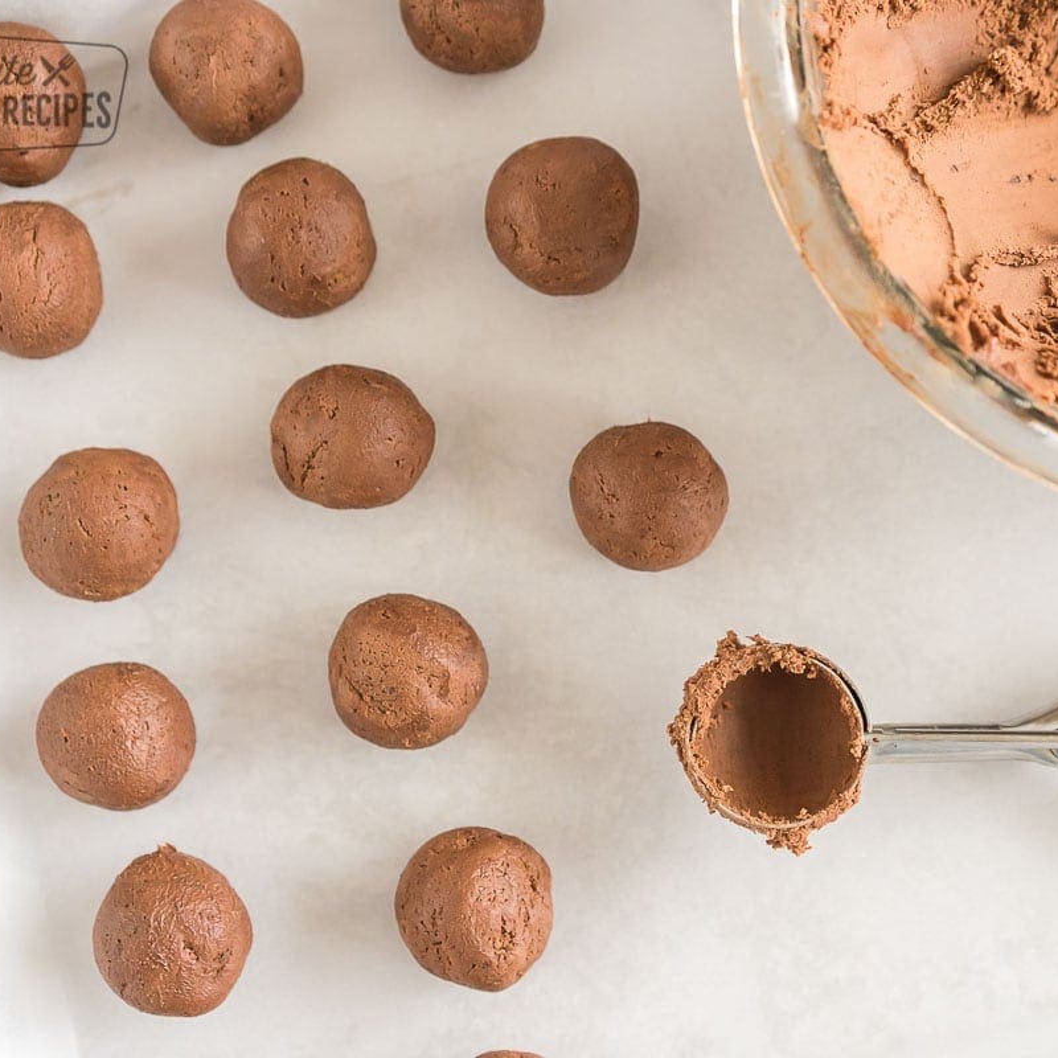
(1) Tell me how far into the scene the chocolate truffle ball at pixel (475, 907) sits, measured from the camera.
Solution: 35.3cm
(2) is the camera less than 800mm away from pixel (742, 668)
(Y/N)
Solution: Y
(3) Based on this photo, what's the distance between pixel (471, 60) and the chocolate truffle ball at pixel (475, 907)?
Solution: 16.2cm
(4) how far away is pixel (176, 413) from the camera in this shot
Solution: 38.3cm
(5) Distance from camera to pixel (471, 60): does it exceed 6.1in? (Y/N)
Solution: Y
